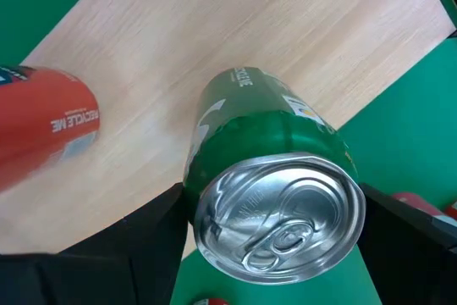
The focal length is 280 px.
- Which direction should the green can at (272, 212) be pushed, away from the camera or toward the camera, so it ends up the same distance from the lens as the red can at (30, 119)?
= away from the camera
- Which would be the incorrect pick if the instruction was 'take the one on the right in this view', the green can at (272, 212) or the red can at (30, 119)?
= the red can
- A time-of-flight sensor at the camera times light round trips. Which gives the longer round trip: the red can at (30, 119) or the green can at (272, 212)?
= the red can
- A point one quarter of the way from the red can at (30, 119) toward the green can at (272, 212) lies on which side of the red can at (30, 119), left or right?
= right
